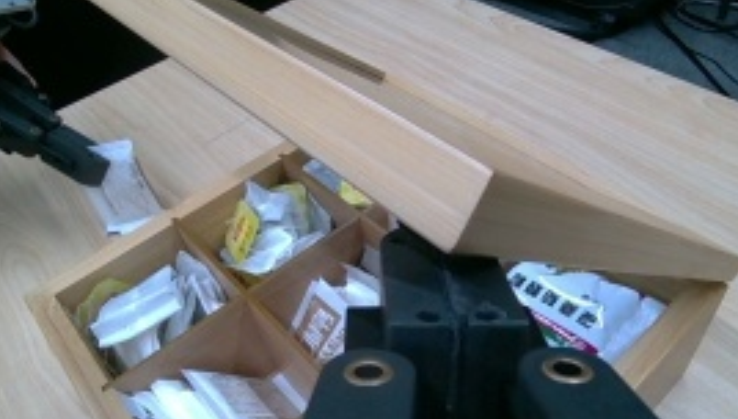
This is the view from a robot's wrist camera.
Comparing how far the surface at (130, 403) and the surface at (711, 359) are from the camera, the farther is the surface at (711, 359).
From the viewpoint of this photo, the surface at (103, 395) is 9.6 inches away.
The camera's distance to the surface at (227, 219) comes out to 13.1 inches.
